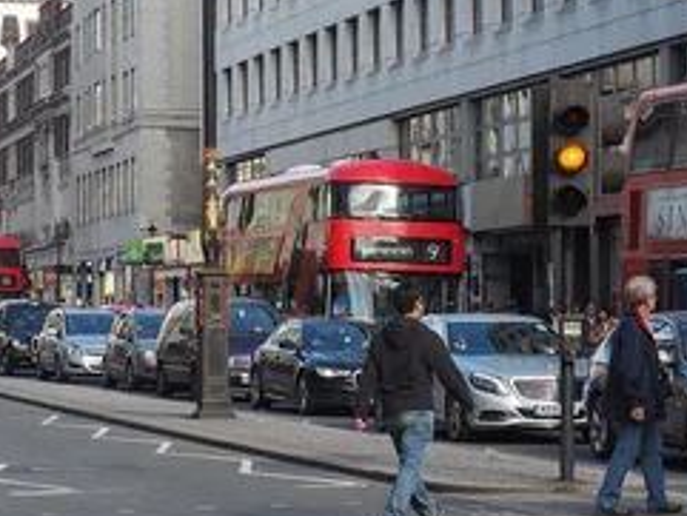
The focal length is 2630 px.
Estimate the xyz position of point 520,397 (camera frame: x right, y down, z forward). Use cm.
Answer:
(197, 156, 2938)

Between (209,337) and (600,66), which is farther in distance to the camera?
(600,66)

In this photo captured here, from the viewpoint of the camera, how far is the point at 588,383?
1066 inches

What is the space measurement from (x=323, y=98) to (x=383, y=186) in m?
28.2

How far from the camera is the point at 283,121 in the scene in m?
76.4

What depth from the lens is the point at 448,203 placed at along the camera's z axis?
147 ft

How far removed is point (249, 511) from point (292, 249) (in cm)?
2635

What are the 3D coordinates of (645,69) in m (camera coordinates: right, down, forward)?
(5.91, -3.69, 51.30)

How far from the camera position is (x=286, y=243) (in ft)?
153

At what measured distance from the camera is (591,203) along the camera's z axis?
65.8 feet

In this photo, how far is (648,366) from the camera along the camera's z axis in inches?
738

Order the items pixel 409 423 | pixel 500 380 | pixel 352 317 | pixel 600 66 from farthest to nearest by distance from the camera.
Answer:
pixel 600 66
pixel 352 317
pixel 500 380
pixel 409 423

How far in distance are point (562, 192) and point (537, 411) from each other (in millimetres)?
9663

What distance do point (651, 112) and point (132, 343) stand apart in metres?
18.4

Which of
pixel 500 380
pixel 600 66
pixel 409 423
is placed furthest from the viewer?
pixel 600 66

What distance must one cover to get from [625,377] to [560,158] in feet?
6.79

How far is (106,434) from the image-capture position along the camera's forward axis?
31976mm

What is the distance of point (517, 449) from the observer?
1129 inches

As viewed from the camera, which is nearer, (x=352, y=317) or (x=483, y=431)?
(x=483, y=431)

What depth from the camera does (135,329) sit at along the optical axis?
48.6m

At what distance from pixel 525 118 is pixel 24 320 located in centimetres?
1393

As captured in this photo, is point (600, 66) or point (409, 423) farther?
point (600, 66)

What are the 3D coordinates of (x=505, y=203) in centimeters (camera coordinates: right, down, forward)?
(358, -119, 5795)
